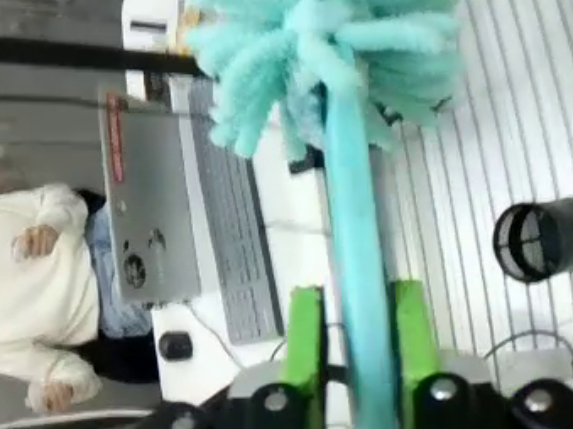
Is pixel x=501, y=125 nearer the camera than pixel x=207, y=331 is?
Yes
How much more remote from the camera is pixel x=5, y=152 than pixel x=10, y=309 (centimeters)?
Approximately 73.2 cm
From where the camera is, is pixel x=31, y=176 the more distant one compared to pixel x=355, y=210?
Yes
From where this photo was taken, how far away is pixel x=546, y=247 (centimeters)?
Approximately 51.6 cm
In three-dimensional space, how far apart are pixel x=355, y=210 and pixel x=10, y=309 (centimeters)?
Approximately 139.1 cm
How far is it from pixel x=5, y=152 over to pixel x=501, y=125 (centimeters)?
Approximately 191.5 cm
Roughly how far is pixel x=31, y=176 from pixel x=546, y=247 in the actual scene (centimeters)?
Approximately 198.2 cm
